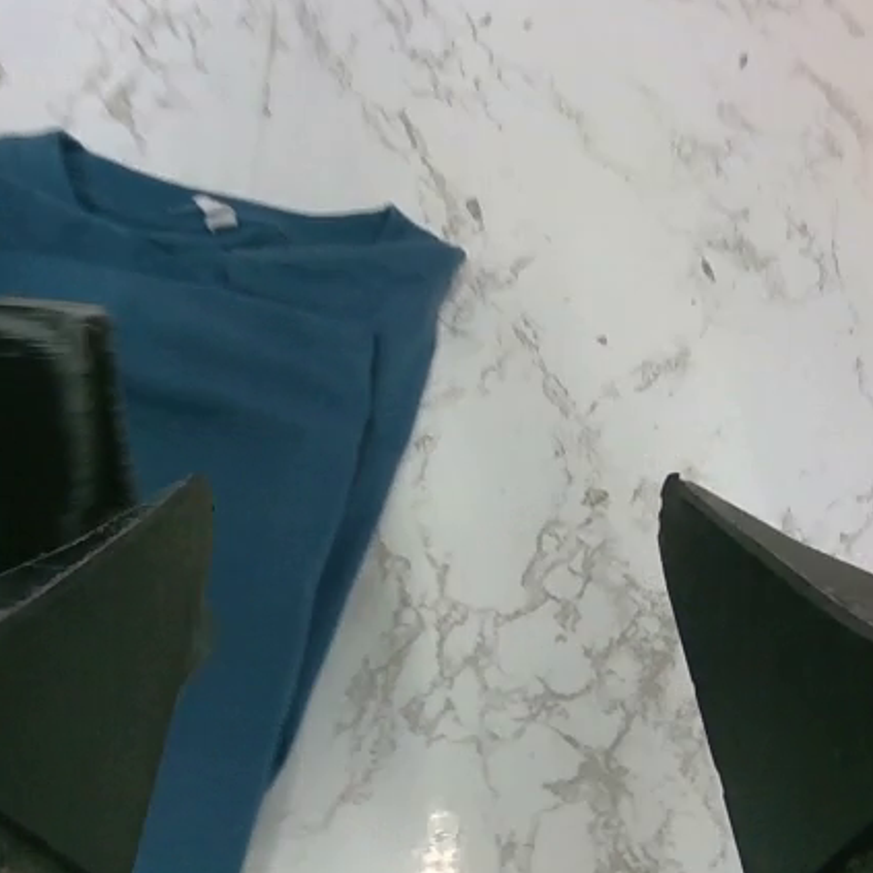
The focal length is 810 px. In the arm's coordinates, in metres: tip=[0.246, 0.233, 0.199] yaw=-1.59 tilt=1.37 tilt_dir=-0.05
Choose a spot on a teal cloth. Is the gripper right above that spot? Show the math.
Teal cloth: pixel (275, 335)
Where the gripper would land: (367, 671)
Offset right in the image: about -0.044 m
Offset up in the image: about 0.129 m
Image right, in the arm's axes = (cos(yaw), sin(yaw)) = (cos(-1.59), sin(-1.59)) = (-0.019, -1.000)
Image up, in the arm's axes = (-sin(yaw), cos(yaw)) = (1.000, -0.019)
Move = offset right * image right + offset up * image up = -0.044 * (-0.019, -1.000) + 0.129 * (1.000, -0.019) = (0.130, 0.042) m
New position = tip + move = (0.246, 0.233) + (0.130, 0.042) = (0.376, 0.275) m
Length of the move = sqrt(0.130^2 + 0.042^2) = 0.137 m
Lined up (within 0.02 m)? 0.137 >= 0.02, so no
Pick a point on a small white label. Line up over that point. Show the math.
Small white label: pixel (221, 217)
Where the gripper would land: (367, 671)
Offset right in the image: about -0.075 m
Offset up in the image: about 0.194 m
Image right, in the arm's axes = (cos(yaw), sin(yaw)) = (cos(-1.59), sin(-1.59)) = (-0.019, -1.000)
Image up, in the arm's axes = (-sin(yaw), cos(yaw)) = (1.000, -0.019)
Move = offset right * image right + offset up * image up = -0.075 * (-0.019, -1.000) + 0.194 * (1.000, -0.019) = (0.195, 0.071) m
New position = tip + move = (0.246, 0.233) + (0.195, 0.071) = (0.441, 0.304) m
Length of the move = sqrt(0.195^2 + 0.071^2) = 0.208 m
Lined up before the move (within 0.02 m)? 0.208 >= 0.02, so no
